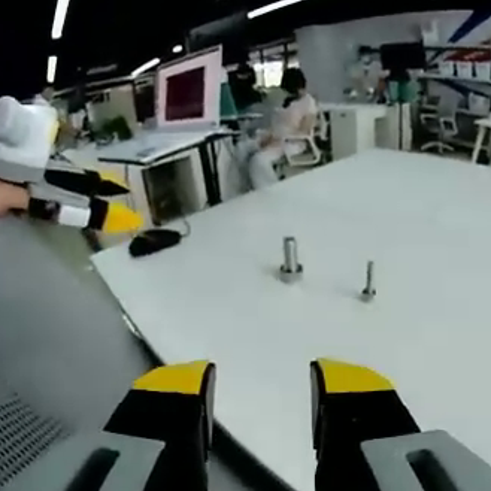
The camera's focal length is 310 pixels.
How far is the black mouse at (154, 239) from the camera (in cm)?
63.2
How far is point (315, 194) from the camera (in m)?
0.813
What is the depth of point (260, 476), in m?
0.199
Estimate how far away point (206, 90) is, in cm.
83.1
